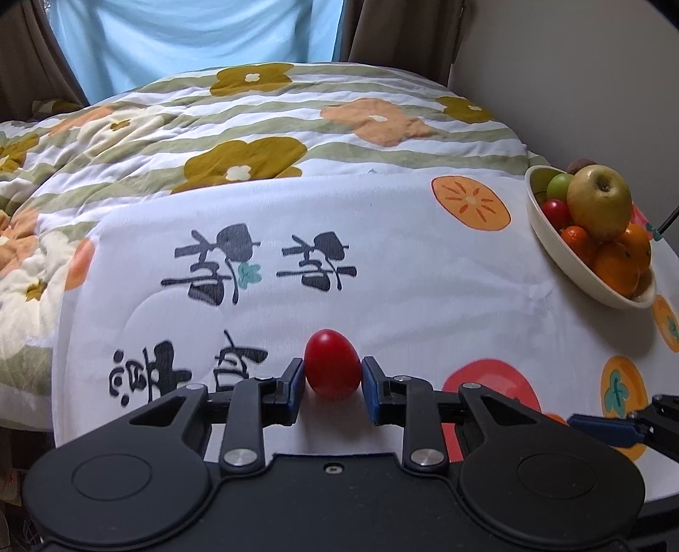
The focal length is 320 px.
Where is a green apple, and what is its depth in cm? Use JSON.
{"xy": [557, 188], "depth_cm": 26.6}
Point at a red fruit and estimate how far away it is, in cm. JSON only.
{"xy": [333, 370], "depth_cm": 13.9}
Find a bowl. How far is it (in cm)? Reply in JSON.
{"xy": [538, 175], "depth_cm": 28.5}
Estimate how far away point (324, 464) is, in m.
0.061
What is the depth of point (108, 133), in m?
0.613
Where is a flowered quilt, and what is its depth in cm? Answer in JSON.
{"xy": [182, 133], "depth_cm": 65.9}
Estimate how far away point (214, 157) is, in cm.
59.0
